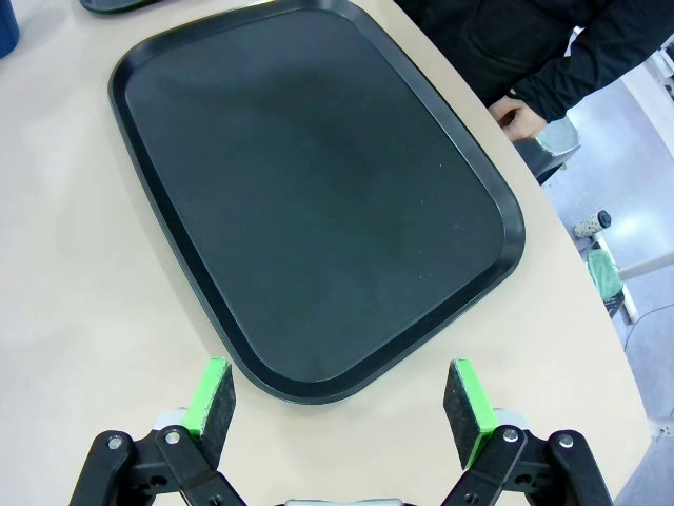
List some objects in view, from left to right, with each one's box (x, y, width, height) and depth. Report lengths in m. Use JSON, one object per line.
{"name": "black tray", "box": [110, 0, 414, 404], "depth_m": 0.278}
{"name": "green cloth", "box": [587, 250, 35, 51], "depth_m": 1.315}

